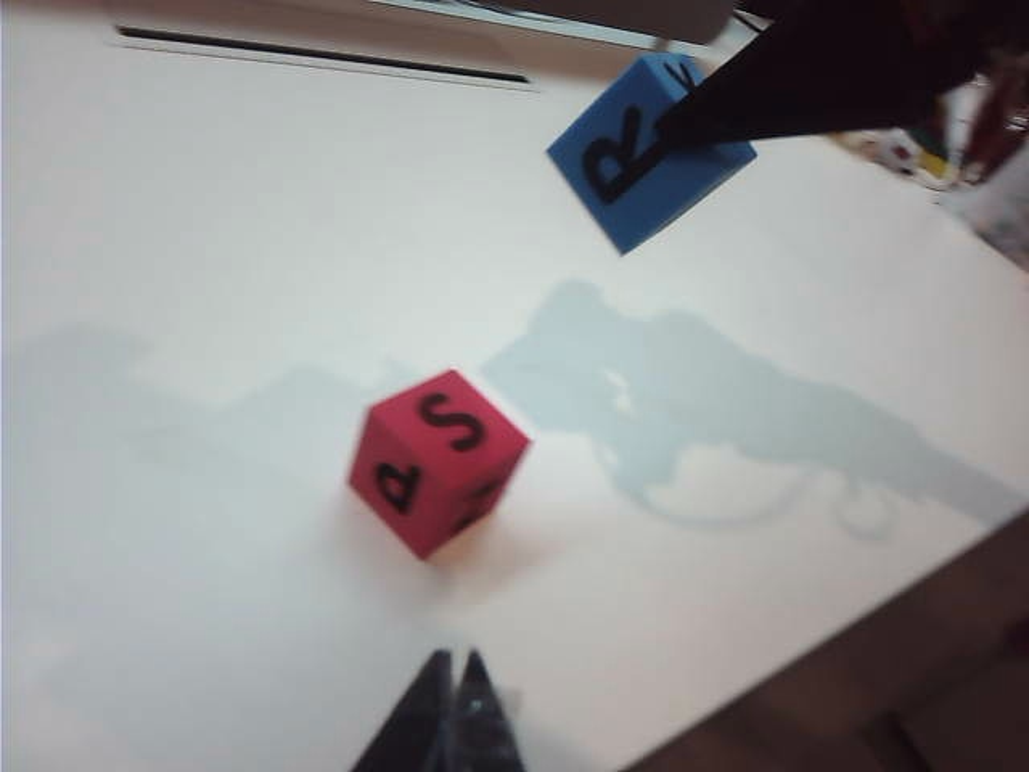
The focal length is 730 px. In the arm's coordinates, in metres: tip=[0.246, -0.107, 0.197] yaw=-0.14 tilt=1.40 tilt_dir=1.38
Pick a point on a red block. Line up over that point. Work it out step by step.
Red block: at (438, 460)
Spot straight below the gripper: below the image
Gap right in the image ≈ 0.009 m
Gap up in the image ≈ 0.162 m
Image right, in the arm's axes = (cos(yaw), sin(yaw)) = (cos(-0.14), sin(-0.14)) = (0.990, -0.140)
Image up, in the arm's axes = (-sin(yaw), cos(yaw)) = (0.140, 0.990)
Move = gap right × image right + gap up × image up = 0.009 × (0.990, -0.140) + 0.162 × (0.140, 0.990) = (0.032, 0.159) m
Target = tip + move = (0.246, -0.107) + (0.032, 0.159) = (0.278, 0.052) m
Distance to move = √(0.032² + 0.159²) = 0.162 m
Lined up before the move (within 0.02 m)? 0.162 ≥ 0.02, so no
